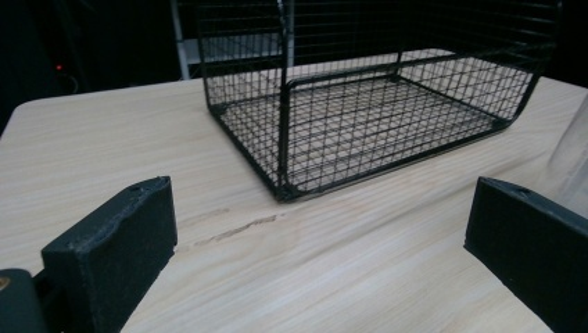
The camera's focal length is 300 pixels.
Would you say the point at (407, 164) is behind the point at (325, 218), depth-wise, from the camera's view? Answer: yep
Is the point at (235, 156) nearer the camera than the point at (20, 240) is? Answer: nope
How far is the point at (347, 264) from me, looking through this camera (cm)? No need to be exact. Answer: 20 cm
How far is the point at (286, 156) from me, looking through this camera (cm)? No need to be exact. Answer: 21 cm
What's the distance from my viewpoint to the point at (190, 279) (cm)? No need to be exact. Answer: 19 cm
